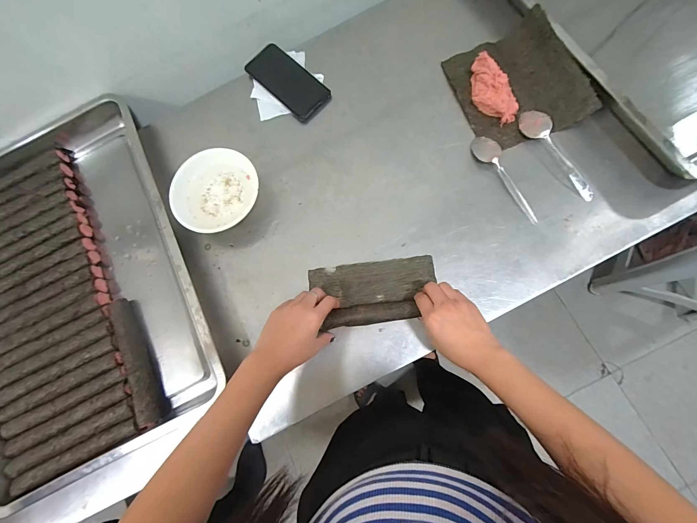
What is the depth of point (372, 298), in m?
0.454
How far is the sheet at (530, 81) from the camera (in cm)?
52.0
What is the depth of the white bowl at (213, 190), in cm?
53.0
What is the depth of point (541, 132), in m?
0.487
